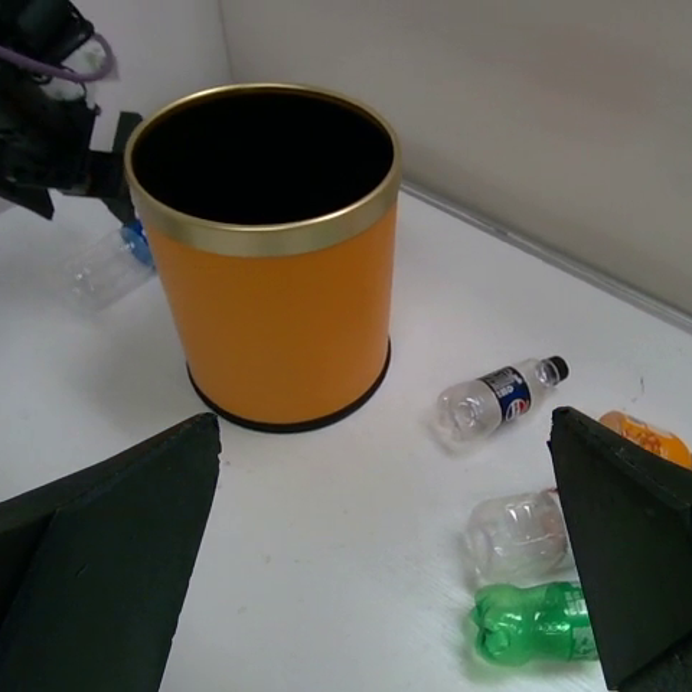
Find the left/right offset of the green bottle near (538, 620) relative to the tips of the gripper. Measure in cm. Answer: right 11.1 centimetres
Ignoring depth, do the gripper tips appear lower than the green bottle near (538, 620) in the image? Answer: no
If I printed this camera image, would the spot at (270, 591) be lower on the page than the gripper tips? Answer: yes
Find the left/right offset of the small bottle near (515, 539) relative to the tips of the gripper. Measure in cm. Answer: right 9.9 centimetres
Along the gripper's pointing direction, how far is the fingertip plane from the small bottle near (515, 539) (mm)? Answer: ~105 millimetres
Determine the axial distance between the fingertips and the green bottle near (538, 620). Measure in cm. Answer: ~4.2 centimetres
